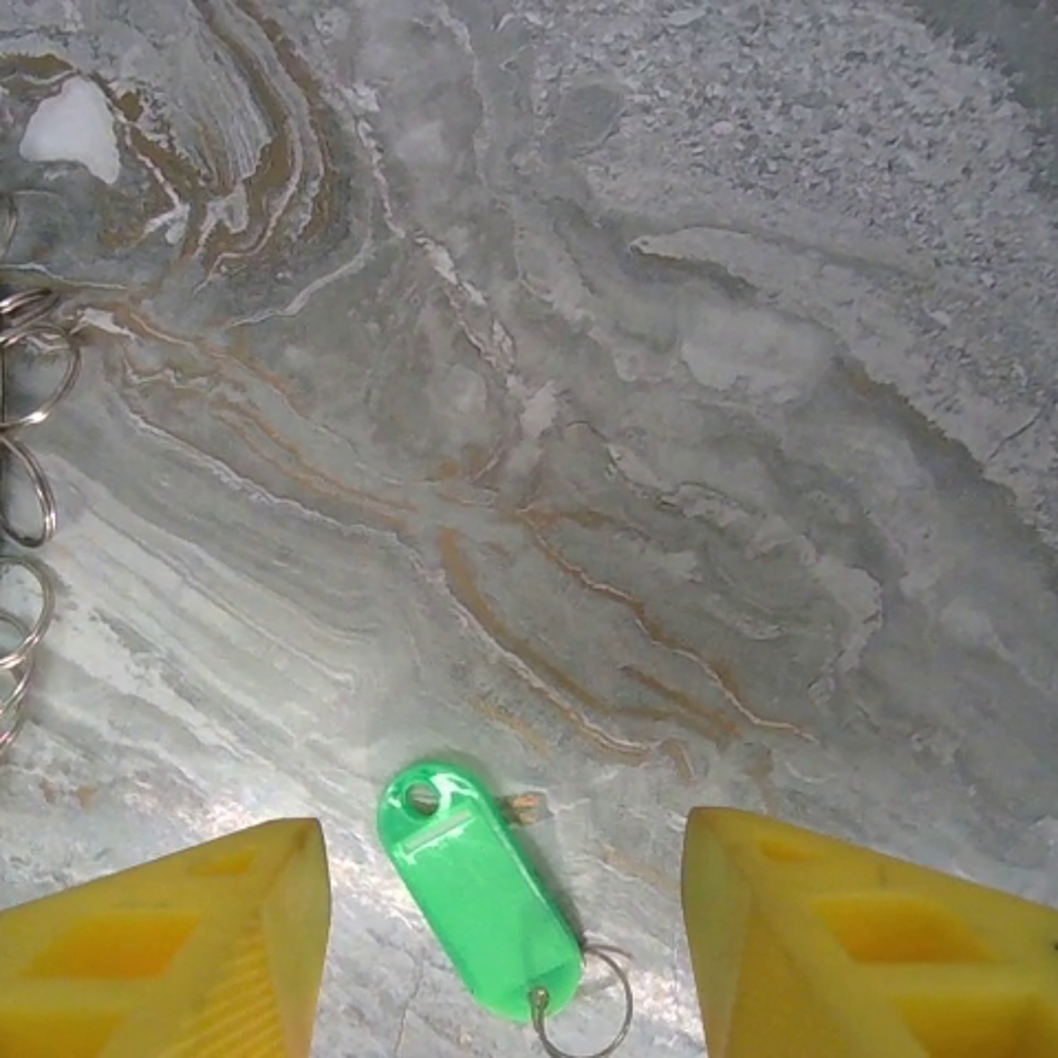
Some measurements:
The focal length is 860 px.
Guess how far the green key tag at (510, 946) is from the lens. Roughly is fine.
15 cm

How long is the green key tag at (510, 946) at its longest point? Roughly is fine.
5 cm

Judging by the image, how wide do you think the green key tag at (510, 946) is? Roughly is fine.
2 cm

